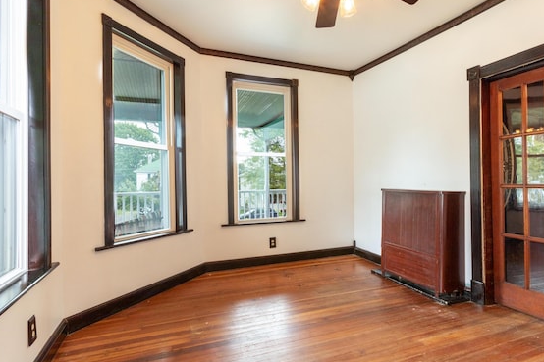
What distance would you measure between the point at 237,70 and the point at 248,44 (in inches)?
15.1

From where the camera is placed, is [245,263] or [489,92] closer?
[489,92]

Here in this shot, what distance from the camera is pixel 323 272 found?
3.56 m

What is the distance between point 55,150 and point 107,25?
112 cm

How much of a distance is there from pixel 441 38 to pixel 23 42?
3.36 metres

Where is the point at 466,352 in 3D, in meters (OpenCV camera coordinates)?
(1.21, 1.07, 1.87)

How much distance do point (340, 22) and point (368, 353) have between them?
2795 millimetres

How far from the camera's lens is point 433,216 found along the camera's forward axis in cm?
276

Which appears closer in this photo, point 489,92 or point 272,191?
point 489,92

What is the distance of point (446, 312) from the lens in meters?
2.44

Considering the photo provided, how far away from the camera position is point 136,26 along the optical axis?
9.13 ft

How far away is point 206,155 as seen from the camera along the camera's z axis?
360 cm

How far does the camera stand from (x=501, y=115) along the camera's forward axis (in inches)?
98.6

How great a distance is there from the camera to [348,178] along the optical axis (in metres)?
4.28

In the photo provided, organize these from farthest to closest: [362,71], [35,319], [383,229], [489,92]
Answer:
1. [362,71]
2. [383,229]
3. [489,92]
4. [35,319]

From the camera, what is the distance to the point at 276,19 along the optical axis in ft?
9.43

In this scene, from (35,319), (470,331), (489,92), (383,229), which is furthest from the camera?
(383,229)

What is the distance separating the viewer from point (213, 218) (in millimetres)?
3656

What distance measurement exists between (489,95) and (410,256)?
163 centimetres

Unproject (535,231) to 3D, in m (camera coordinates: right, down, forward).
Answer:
(2.04, 0.39, 2.29)

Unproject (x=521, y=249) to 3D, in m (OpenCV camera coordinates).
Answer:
(2.00, 0.55, 2.38)

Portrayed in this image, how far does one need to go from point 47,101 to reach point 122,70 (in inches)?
37.4

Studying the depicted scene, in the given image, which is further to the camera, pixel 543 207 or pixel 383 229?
pixel 383 229
